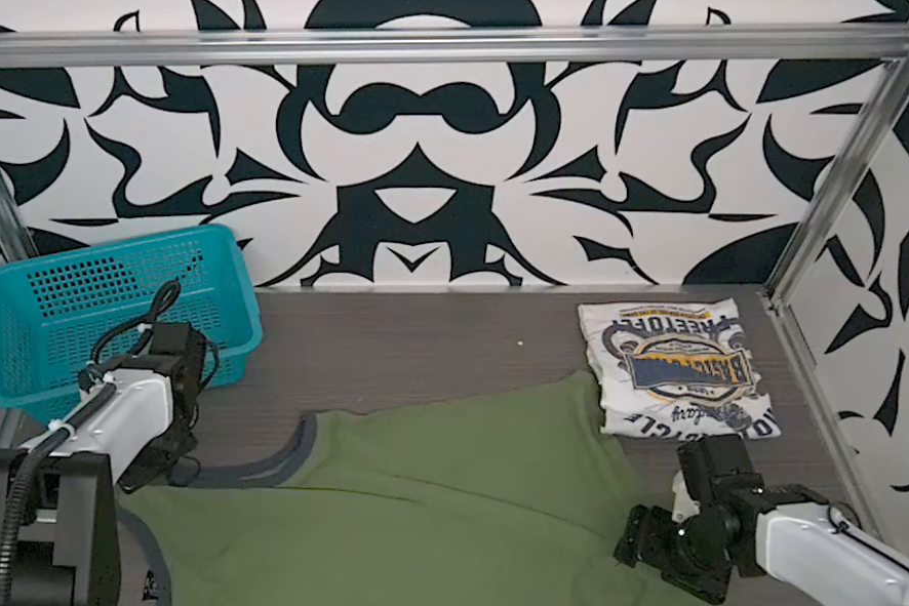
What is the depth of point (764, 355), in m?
1.199
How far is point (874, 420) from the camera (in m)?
1.050
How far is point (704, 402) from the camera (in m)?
1.066
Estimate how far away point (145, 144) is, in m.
1.082
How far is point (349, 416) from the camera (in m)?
1.061
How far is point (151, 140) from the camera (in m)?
1.075
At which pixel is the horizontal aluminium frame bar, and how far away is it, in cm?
(545, 45), 95.3 cm
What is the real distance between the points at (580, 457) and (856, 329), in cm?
44.2
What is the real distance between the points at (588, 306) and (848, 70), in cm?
44.8
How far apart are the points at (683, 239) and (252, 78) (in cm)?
69.0
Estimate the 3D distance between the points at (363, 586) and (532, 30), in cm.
69.6
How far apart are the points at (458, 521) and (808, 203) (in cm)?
71.9
